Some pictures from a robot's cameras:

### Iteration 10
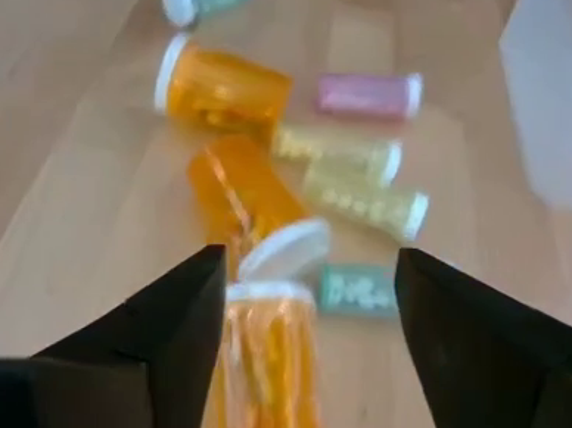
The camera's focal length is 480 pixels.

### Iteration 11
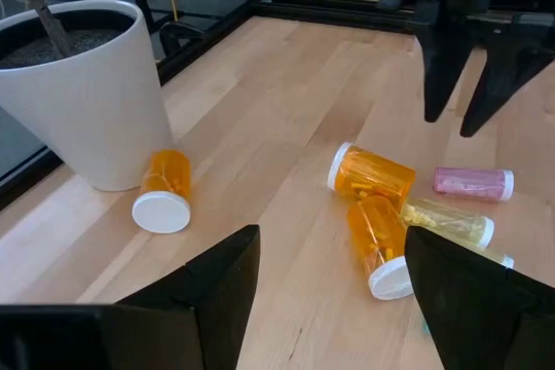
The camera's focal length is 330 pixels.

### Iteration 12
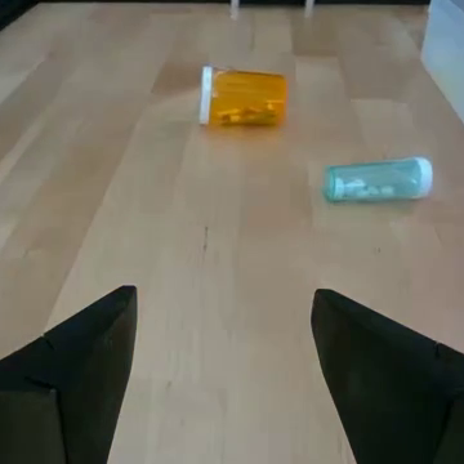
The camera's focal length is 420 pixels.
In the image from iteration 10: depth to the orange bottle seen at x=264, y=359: 16.9 cm
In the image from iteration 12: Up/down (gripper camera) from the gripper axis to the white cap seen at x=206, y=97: up
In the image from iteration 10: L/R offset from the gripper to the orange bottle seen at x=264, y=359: left: 1.2 cm
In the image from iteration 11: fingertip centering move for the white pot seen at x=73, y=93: left: 17.7 cm / up: 3.9 cm
